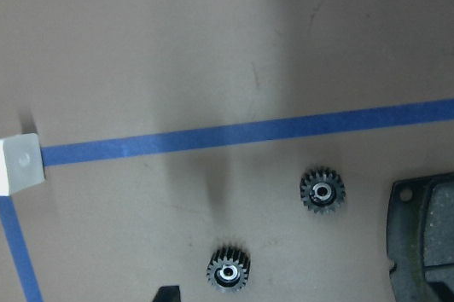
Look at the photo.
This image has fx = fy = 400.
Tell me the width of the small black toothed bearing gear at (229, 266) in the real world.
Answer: roughly 2.2 cm
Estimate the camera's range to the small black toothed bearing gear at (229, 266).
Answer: roughly 20.2 cm
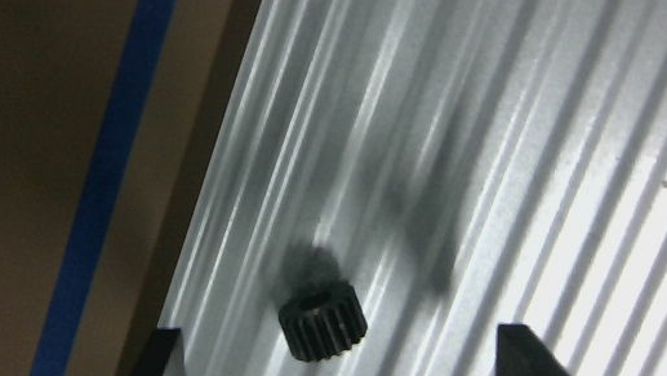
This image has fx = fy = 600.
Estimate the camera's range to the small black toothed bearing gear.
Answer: roughly 15.3 cm
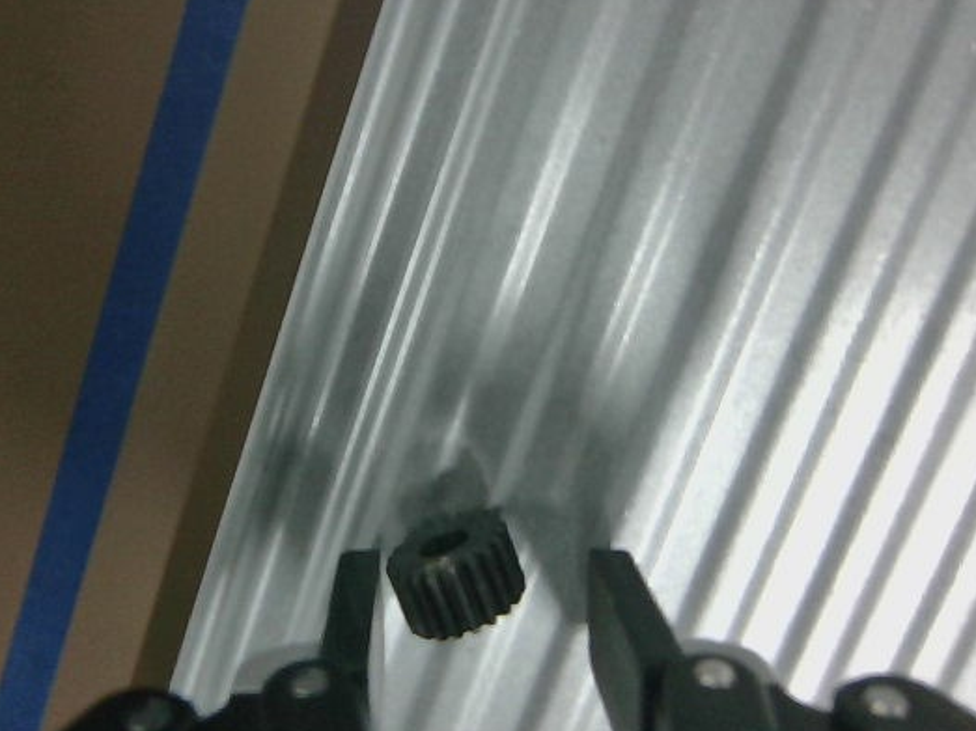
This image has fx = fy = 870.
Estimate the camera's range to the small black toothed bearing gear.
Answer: roughly 13.9 cm
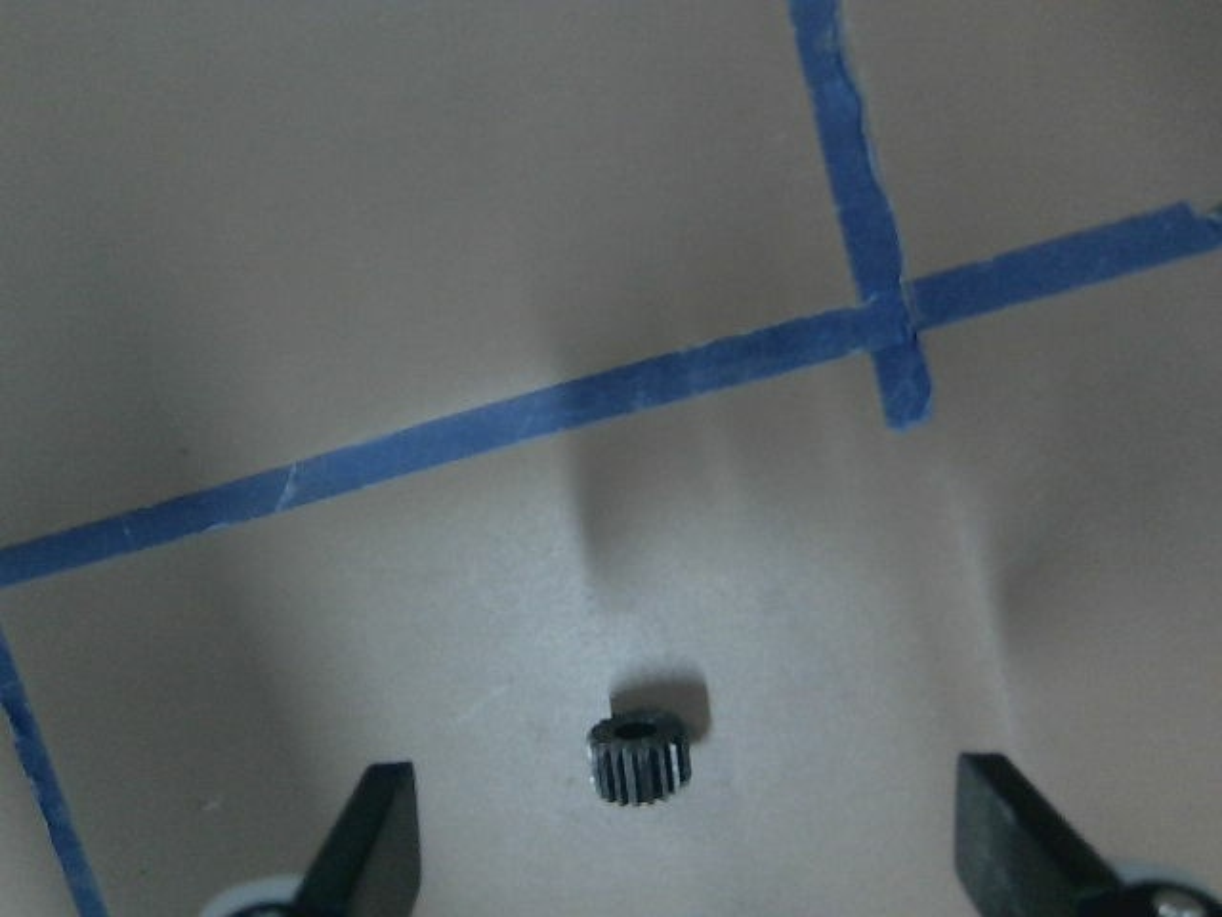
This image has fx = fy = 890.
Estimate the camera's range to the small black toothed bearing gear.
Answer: roughly 18.7 cm
